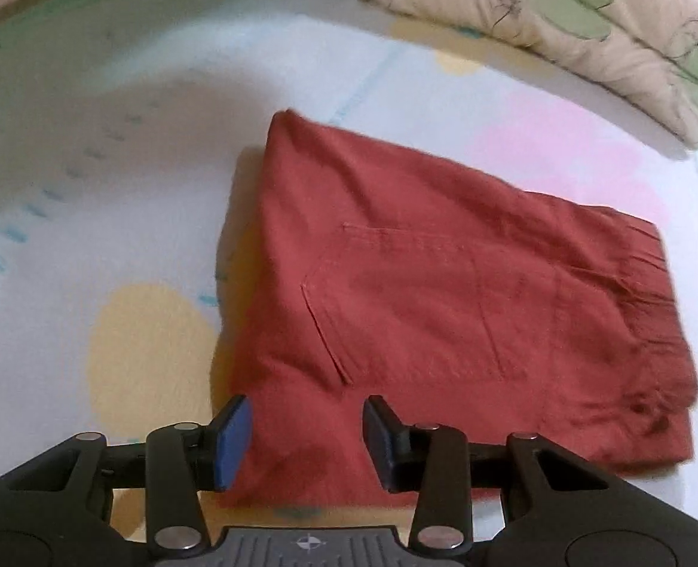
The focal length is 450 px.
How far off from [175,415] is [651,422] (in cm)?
22.8

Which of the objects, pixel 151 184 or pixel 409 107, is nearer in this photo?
pixel 151 184

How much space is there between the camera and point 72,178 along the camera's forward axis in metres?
0.25

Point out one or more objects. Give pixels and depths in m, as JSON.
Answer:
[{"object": "folded rust-red cotton pants", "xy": [437, 289], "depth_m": 0.200}, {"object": "pale patterned bedsheet", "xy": [31, 241], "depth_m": 0.208}]

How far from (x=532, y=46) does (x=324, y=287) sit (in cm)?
52.4

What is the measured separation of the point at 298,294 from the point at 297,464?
6.8 centimetres

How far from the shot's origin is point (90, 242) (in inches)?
8.47

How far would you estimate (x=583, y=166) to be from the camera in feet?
1.16

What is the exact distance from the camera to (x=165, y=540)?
5.7 centimetres

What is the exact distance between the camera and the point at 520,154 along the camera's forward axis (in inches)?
13.34

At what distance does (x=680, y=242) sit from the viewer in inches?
12.75

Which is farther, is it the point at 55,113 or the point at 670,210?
the point at 670,210

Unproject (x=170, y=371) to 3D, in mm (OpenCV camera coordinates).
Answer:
(-76, 37, 178)

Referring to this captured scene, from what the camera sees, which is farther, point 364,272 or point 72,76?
point 72,76

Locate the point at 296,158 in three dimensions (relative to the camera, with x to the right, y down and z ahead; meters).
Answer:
(-0.027, -0.065, 0.227)

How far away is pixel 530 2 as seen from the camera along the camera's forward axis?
17.88 inches

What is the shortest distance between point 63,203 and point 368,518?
0.790 feet

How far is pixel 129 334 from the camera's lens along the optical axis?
0.18 meters
